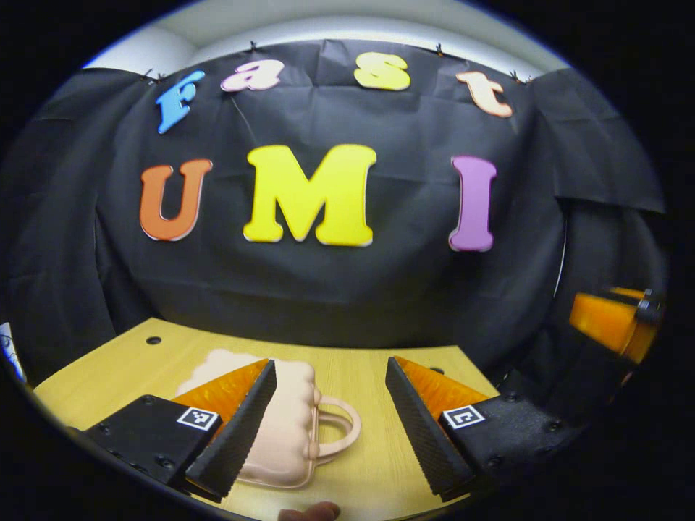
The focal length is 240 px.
Prompt: I'm trying to figure out if the point at 368,382 or the point at 513,331 is closer to the camera. Which?
Response: The point at 368,382.

Prompt: Is the separation between the point at 173,239 and the camera under 800 mm? Reply YES or NO.
Response: YES.

Prompt: Quick one: depth of the point at 367,359?
Response: Roughly 528 mm.

